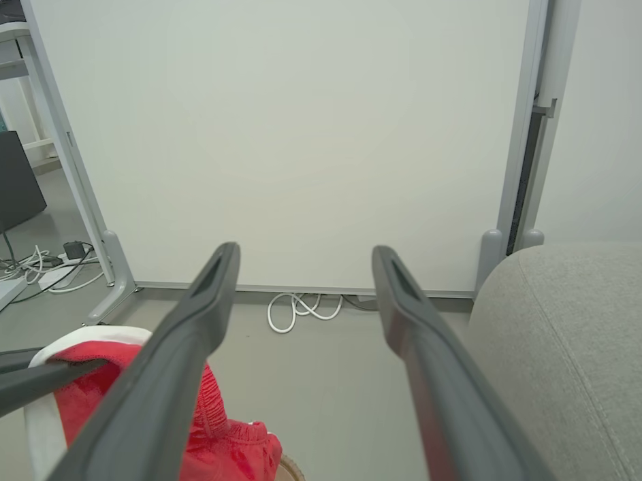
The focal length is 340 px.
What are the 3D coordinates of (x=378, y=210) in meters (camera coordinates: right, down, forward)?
(0.124, -0.064, 0.720)

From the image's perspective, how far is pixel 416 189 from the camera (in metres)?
0.686

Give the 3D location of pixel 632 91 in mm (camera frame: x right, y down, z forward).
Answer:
(530, -253, 548)

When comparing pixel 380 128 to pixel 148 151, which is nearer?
pixel 380 128

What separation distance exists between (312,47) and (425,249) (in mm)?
472

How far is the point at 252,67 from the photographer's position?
623 millimetres

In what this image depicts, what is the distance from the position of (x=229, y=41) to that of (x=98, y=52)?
0.962 feet

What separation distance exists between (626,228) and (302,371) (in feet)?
2.360

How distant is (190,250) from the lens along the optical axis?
84.5 centimetres

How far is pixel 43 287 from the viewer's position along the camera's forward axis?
1.057 metres

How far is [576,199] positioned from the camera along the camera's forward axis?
0.649m

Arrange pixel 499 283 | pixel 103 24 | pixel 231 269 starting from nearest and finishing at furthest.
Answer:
1. pixel 231 269
2. pixel 499 283
3. pixel 103 24

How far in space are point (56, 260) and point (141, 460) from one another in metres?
1.475

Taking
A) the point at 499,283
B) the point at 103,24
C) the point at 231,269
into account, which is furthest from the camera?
the point at 103,24

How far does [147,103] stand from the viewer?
0.684 meters

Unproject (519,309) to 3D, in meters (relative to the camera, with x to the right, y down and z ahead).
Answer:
(0.220, 0.077, 0.370)

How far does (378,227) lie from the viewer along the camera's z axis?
2.422ft

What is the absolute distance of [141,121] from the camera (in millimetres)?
704

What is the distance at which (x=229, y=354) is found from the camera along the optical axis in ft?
2.482

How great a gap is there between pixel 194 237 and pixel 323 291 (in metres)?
0.353

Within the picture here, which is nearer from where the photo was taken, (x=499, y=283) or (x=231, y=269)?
(x=231, y=269)

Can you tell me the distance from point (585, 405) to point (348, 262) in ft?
1.850

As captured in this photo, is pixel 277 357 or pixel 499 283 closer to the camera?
pixel 499 283
